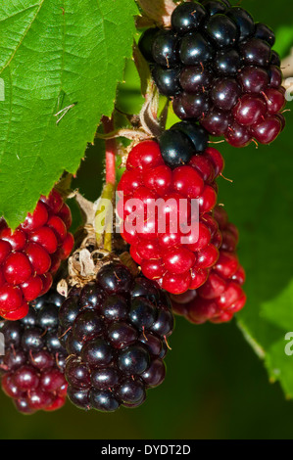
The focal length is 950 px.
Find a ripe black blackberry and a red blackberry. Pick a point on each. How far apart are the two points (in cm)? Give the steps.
Ripe black blackberry: at (114, 339), depth ≈ 13.1 cm
Red blackberry: at (170, 211), depth ≈ 12.8 cm
Difference in the image plane ≈ 1.9 cm
Depth difference = 13.1 - 12.8 = 0.3 cm
Distance = sqrt(difference in the image plane^2 + depth difference^2) = sqrt(1.9^2 + 0.3^2) = 1.9 cm
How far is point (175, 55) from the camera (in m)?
0.13
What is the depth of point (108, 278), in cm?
13.2
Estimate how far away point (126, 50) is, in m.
0.13
